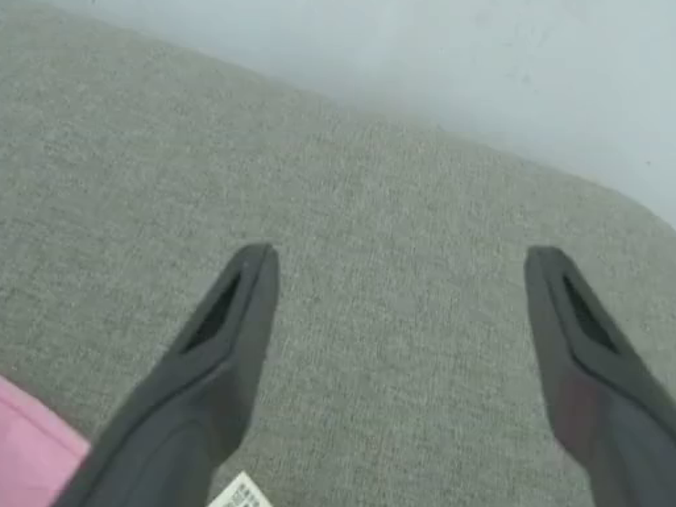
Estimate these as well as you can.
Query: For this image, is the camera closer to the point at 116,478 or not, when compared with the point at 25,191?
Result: yes
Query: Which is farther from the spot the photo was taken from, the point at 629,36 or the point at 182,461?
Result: point at 629,36
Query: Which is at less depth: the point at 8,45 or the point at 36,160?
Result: point at 36,160
